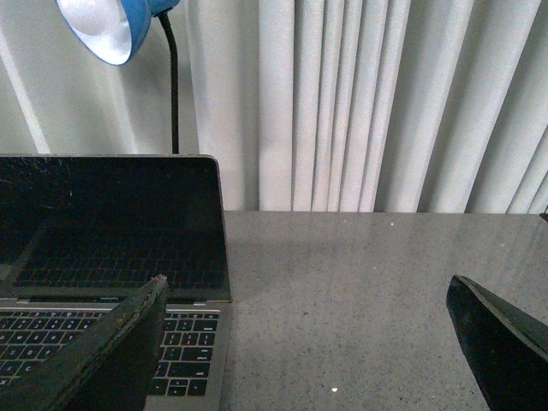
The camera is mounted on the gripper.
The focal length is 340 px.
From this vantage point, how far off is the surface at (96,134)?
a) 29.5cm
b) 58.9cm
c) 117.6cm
b
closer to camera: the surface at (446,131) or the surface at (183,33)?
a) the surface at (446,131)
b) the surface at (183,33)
b
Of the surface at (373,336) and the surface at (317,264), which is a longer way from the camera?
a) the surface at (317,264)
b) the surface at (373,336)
a
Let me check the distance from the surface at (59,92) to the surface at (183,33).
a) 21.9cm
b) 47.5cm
a
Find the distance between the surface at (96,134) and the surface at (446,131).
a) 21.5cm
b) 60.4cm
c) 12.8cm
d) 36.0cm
b
